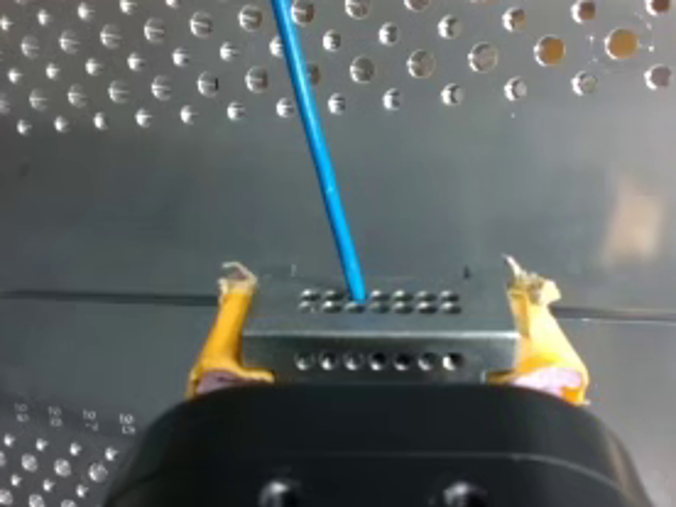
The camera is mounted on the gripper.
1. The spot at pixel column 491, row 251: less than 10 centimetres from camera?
no
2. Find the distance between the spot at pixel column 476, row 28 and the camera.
approx. 23.0 centimetres
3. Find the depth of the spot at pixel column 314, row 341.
approx. 11.1 centimetres
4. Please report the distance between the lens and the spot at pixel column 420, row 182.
approx. 24.4 centimetres
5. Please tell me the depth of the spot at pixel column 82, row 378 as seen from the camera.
approx. 32.7 centimetres
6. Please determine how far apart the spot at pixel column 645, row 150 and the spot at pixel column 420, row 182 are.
approx. 7.1 centimetres
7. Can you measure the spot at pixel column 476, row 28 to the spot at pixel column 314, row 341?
approx. 15.3 centimetres
